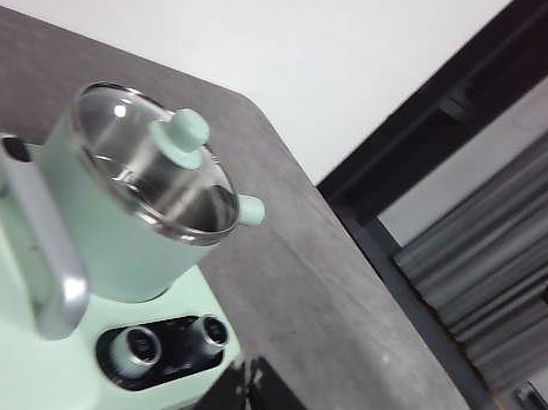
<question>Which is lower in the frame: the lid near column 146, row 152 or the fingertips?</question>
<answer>The fingertips.</answer>
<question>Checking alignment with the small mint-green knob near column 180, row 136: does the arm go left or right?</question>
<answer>Left.</answer>
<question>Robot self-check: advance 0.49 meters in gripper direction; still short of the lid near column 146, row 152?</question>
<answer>No.</answer>
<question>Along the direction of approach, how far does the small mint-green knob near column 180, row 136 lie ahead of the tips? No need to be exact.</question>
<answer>12 inches.</answer>
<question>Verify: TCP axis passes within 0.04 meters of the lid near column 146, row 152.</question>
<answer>No.</answer>
